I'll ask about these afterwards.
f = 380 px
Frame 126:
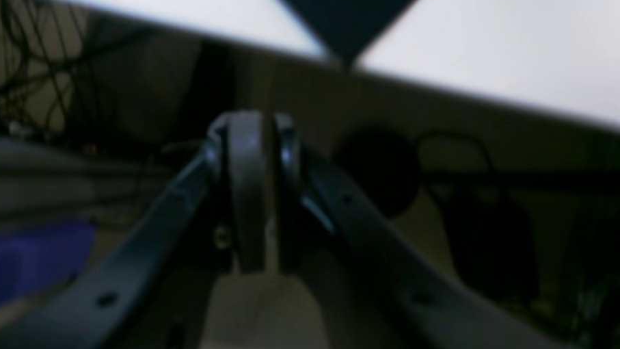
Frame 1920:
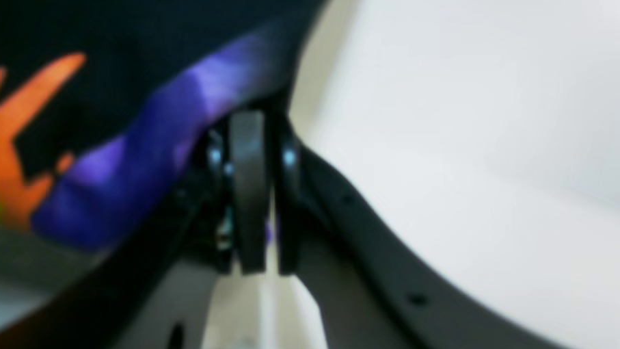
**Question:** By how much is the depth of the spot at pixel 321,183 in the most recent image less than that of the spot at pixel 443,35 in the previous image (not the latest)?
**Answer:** 127 millimeters.

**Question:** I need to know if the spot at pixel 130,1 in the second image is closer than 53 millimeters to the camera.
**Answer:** No.

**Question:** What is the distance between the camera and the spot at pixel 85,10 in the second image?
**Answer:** 123 millimeters.

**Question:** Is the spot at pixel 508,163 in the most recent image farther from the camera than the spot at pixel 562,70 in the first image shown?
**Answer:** No.

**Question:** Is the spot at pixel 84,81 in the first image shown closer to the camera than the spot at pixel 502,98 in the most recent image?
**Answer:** No.

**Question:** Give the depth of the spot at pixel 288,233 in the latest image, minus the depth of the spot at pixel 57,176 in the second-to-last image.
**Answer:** -181 millimeters.

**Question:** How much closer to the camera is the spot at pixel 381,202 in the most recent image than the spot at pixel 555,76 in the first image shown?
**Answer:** 69 millimeters.

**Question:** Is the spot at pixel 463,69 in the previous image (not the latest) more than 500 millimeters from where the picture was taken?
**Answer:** No.

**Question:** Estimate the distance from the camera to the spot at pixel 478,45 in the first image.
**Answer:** 219 millimeters.

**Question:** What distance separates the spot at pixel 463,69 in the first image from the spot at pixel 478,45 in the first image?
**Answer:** 16 millimeters.

